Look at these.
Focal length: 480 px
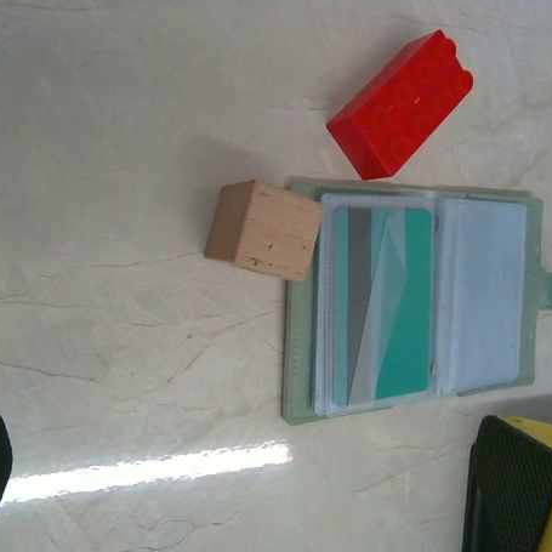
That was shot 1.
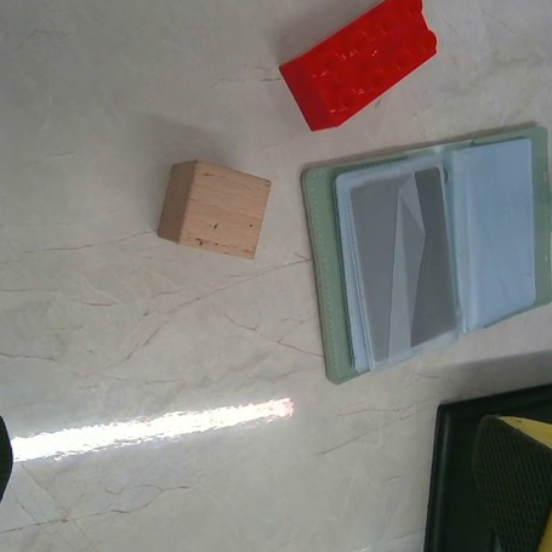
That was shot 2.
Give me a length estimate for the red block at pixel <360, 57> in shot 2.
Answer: about 0.06 m
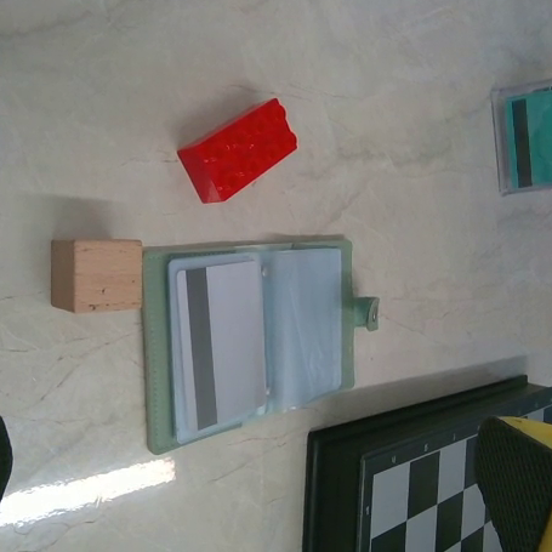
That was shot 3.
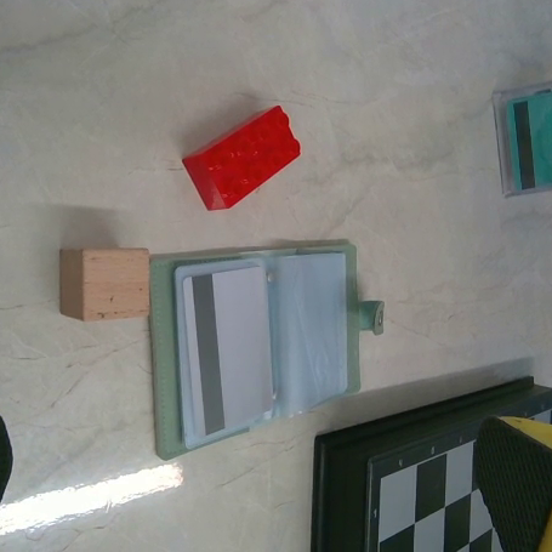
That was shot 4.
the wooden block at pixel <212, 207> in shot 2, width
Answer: about 0.04 m
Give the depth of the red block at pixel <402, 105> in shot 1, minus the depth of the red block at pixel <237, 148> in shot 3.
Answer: -0.05 m
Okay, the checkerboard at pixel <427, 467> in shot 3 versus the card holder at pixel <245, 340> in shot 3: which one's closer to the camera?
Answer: the card holder
